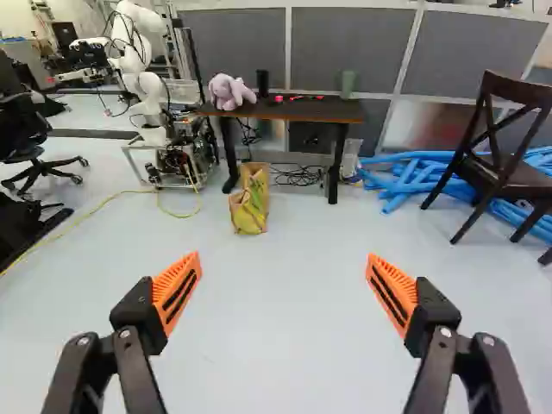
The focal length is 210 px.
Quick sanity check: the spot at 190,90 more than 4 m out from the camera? No.
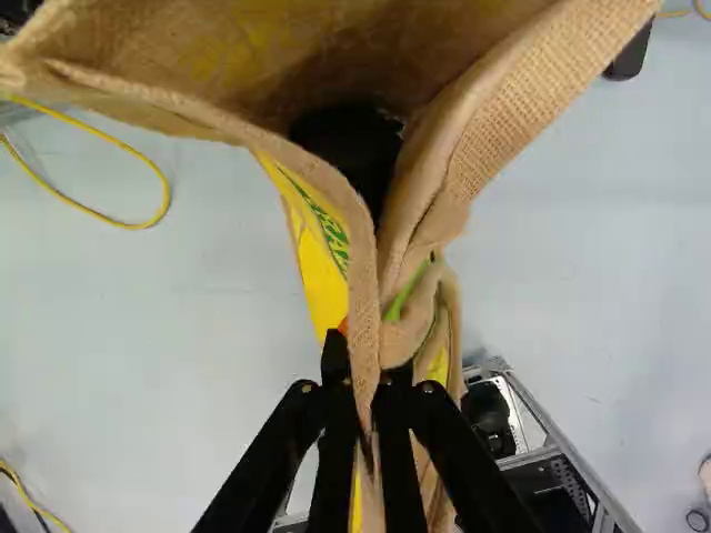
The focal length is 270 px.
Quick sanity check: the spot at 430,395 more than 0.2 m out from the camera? No.
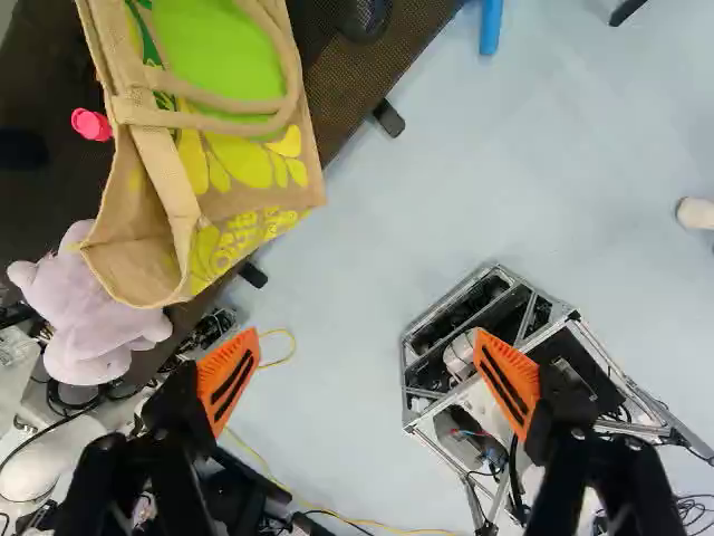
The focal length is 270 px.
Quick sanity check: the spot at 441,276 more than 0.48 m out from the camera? Yes.
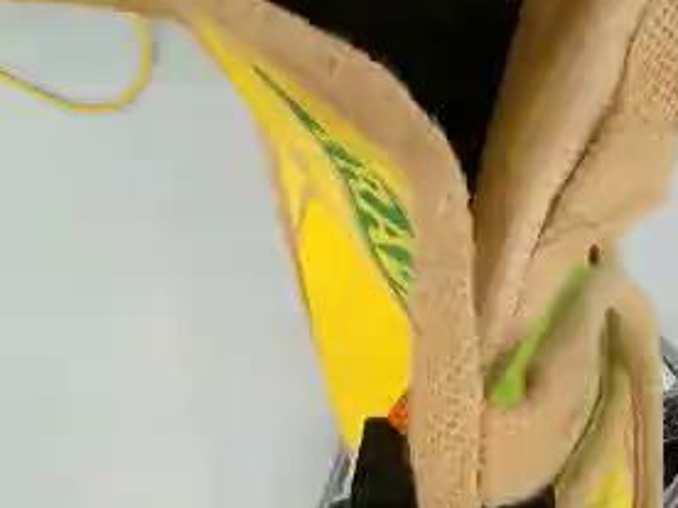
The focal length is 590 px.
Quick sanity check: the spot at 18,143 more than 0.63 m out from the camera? Yes.
